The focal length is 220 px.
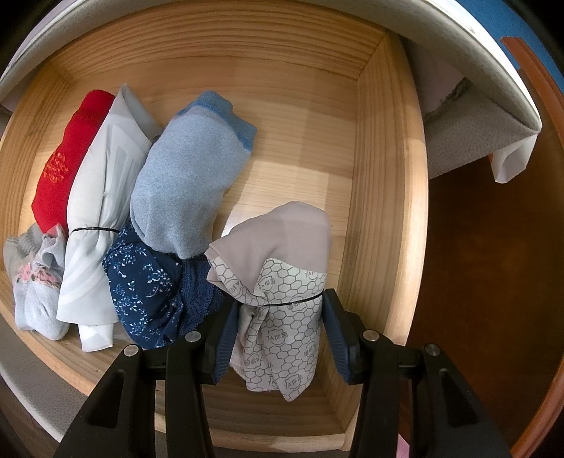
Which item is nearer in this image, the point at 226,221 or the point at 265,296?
the point at 265,296

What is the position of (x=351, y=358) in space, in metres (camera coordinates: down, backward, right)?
(0.044, -0.068, 0.026)

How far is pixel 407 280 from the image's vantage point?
0.090m

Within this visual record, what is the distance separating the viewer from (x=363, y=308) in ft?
0.389

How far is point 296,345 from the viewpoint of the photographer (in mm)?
103

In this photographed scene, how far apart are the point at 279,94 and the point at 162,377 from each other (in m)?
0.202

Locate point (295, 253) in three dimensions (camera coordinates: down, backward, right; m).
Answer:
(0.008, -0.102, 0.007)

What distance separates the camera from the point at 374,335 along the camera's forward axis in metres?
0.076

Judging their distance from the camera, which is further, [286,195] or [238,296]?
[286,195]

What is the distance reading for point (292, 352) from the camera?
102mm

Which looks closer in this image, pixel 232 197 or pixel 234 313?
pixel 234 313

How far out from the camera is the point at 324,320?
0.106m

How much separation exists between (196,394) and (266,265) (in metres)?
0.064

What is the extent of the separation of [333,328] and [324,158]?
123mm

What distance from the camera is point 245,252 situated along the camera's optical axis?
3.84 inches

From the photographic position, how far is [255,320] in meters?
0.100

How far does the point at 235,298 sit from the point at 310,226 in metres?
0.049
